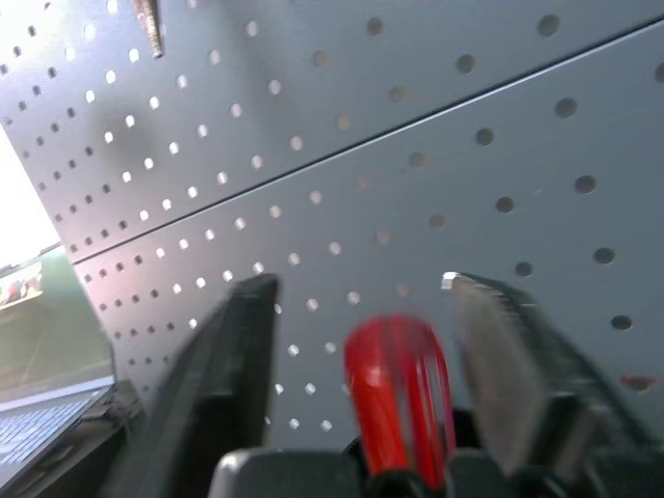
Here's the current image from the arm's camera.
Please determine how far apart the point at <416, 162> and the point at <477, 70> are. In cm, please.
4.0
Please determine how far apart the point at <488, 320> and the point at <587, 395> are. In cm, please.
2.2
Please determine how far apart the point at <209, 121> and the point at <98, 213> are. In cm, please.
12.4
Give the depth of the point at <416, 162> relative to the camera. In cm, please.
16.8
Let me know the depth of the point at <488, 320>. In cm, please.
8.2
At what distance from the camera does the point at <277, 159> appear, in cm?
19.7
Of the point at <98, 213> and the point at <587, 395>, which is a longer way from the camera?
point at <98, 213>
